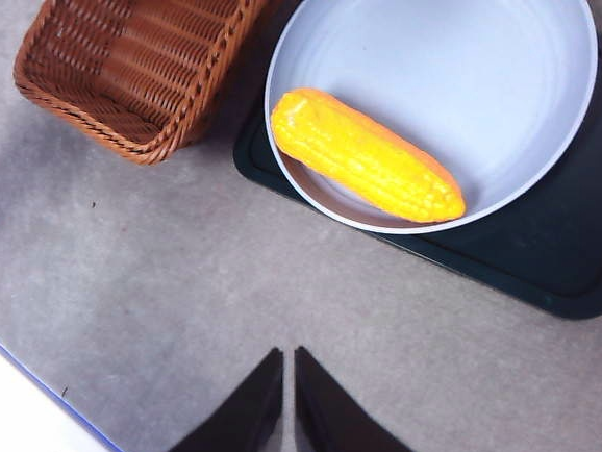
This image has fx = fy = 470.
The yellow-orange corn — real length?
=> 13.4cm
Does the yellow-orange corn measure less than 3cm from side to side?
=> no
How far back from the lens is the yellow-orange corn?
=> 28.8cm
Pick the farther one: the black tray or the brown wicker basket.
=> the brown wicker basket
